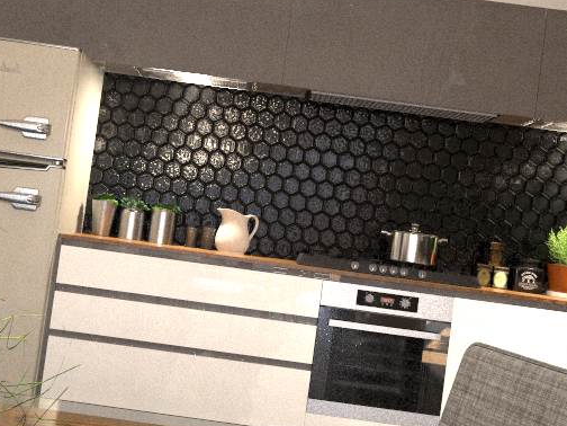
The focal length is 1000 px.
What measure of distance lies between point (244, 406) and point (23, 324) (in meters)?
1.04

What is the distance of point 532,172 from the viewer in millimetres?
5081

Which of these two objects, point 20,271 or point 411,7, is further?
point 411,7

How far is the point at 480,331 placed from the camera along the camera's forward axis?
446cm

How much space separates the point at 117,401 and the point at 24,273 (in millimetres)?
704

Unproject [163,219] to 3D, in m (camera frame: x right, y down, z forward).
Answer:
(-0.59, 0.03, 4.86)

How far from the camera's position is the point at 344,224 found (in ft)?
16.6

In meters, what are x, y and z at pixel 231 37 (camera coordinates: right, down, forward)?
(-0.25, -0.83, 4.71)

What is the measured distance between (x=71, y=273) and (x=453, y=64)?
2.03m

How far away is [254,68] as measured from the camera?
15.5 feet

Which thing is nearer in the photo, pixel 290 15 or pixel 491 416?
pixel 491 416

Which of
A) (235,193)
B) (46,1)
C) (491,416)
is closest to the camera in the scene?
(491,416)

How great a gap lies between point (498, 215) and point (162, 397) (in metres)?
1.92

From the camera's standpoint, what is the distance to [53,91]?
4.33 metres

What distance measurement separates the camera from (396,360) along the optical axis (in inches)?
175

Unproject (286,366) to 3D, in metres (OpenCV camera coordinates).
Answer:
(0.01, 0.68, 4.46)

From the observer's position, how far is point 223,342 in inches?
175

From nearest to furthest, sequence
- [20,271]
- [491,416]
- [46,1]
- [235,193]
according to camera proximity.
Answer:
[491,416] → [20,271] → [46,1] → [235,193]

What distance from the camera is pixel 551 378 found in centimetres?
113

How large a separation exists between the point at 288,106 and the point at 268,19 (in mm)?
516

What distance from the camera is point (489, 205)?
5.07 meters

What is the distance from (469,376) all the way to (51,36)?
3.81m

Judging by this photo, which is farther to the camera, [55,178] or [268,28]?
[268,28]
